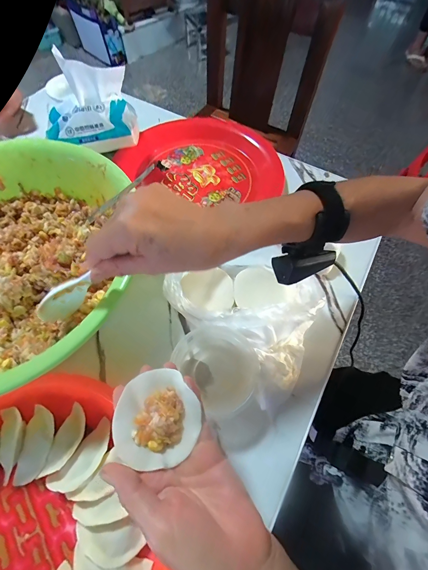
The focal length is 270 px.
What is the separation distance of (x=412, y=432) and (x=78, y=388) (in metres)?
0.34

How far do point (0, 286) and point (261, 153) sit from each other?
0.46 meters

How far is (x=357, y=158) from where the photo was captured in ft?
3.71

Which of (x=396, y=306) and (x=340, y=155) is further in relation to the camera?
(x=340, y=155)

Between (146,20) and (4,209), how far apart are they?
190.3 cm

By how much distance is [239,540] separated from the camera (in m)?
0.18

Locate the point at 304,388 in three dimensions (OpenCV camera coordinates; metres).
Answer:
(0.115, 0.132, 0.340)

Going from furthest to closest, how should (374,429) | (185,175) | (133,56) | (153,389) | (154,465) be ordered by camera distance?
(133,56) > (185,175) > (374,429) > (153,389) > (154,465)

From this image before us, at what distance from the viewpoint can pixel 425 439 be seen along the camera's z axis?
214 mm

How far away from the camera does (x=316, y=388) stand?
1.128 ft

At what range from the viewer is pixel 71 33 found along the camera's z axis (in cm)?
164.8

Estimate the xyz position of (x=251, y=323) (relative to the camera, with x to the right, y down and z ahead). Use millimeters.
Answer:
(47, 49, 335)

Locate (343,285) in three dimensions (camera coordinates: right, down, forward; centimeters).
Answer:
(19.2, 0.1, 39.6)

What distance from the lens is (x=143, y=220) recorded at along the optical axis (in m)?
0.20

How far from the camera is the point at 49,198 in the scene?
41.8 centimetres

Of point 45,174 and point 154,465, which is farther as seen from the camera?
point 45,174

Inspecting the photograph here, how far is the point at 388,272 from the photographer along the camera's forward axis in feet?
3.50

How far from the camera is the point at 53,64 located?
5.479 ft

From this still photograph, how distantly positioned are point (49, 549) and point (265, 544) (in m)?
0.23

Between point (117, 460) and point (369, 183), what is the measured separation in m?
0.32

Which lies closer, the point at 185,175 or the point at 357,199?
the point at 357,199

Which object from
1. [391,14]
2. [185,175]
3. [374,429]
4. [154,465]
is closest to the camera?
[154,465]

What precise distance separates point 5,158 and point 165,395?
0.39 metres
